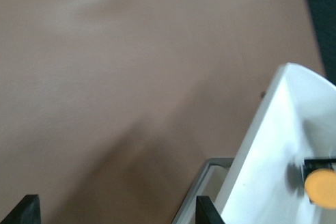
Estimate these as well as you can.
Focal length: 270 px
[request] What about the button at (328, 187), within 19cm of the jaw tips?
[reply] no
